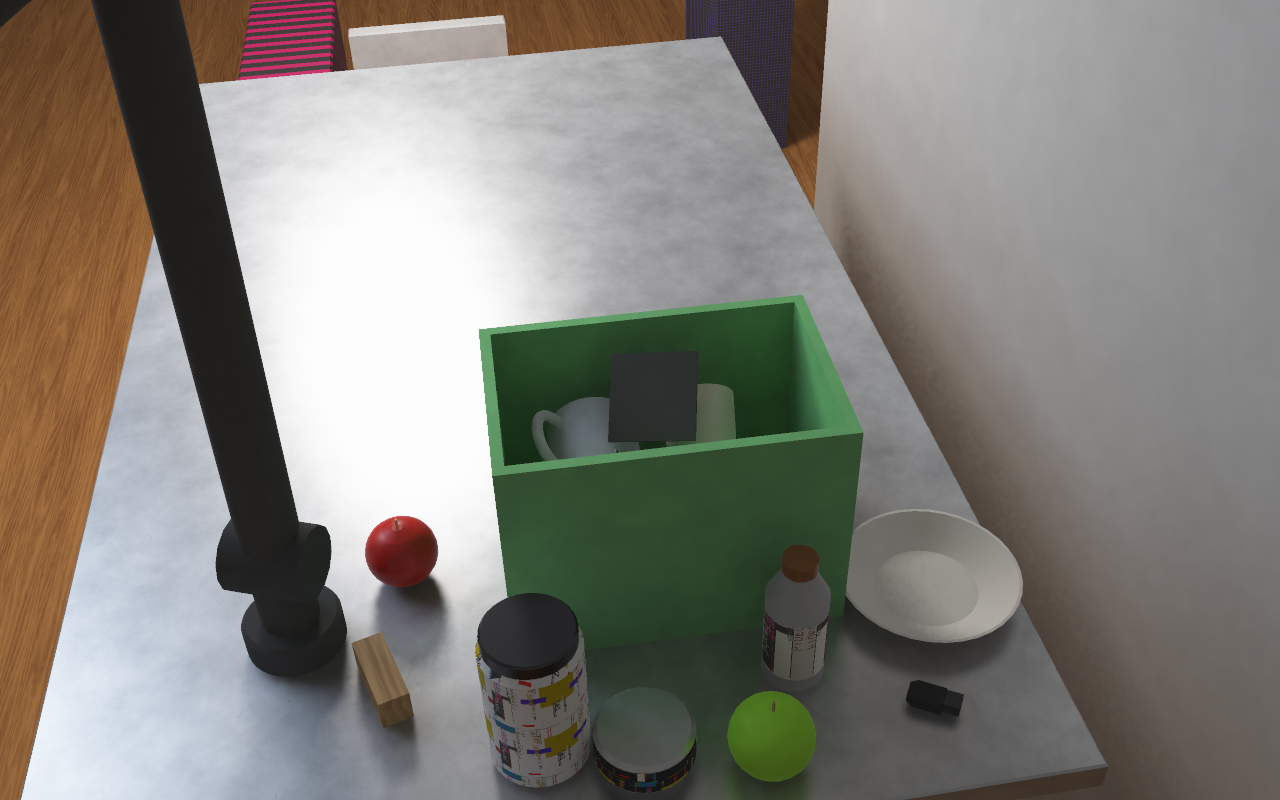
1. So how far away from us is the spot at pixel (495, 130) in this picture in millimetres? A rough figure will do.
Depth: 1948 mm.
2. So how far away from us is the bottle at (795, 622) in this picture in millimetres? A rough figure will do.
Depth: 1069 mm.
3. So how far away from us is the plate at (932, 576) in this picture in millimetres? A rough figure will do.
Depth: 1220 mm.
